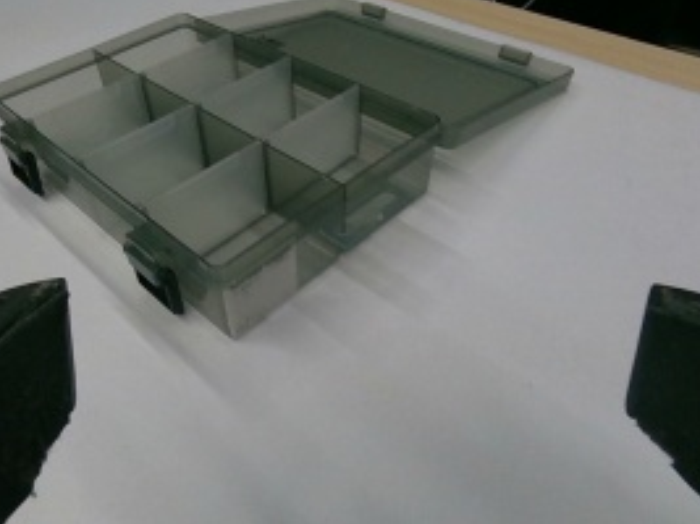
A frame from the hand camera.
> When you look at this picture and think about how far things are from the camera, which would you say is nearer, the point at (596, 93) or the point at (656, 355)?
The point at (656, 355)
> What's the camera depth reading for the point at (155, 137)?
0.257m
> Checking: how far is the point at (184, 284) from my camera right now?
0.214m
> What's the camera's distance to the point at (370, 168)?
0.229m
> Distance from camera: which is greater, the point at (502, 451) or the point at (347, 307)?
The point at (347, 307)
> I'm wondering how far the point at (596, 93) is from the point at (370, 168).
0.193m
